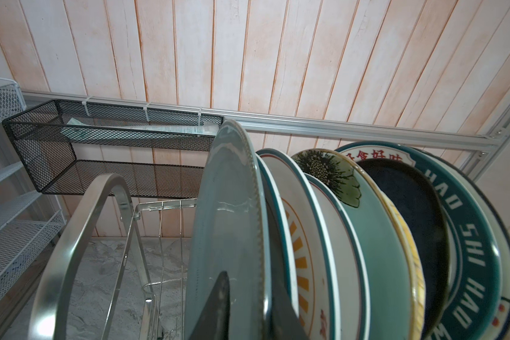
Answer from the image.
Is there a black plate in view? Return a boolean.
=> true
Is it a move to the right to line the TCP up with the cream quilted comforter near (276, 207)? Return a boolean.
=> not visible
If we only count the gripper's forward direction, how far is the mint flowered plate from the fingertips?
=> 1.9 inches
